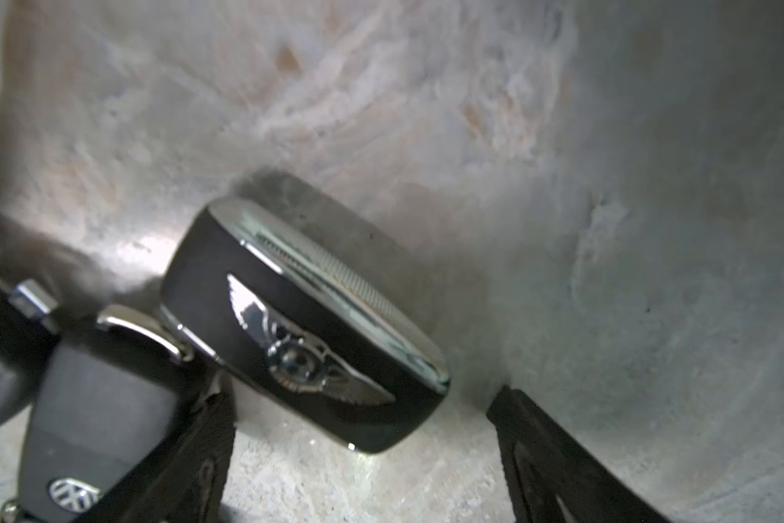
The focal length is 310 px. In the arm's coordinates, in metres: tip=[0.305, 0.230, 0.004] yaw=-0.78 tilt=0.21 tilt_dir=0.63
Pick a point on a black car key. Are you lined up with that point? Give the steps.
Black car key: at (1, 338)
Where the gripper would land: (356, 442)
Error right in the picture ~ -0.079 m
Error up in the picture ~ 0.043 m
Picture right, in the arm's axes = (cos(yaw), sin(yaw)) = (cos(-0.78), sin(-0.78)) = (0.711, -0.703)
Picture up, in the arm's axes = (-sin(yaw), cos(yaw)) = (0.703, 0.711)
Move = error right * picture right + error up * picture up = -0.079 * (0.711, -0.703) + 0.043 * (0.703, 0.711) = (-0.026, 0.086) m
New position = tip + move = (0.305, 0.230) + (-0.026, 0.086) = (0.279, 0.316) m
Length of the move = sqrt((-0.026)**2 + 0.086**2) = 0.090 m
Lined up (within 0.02 m)? 0.090 >= 0.02, so no
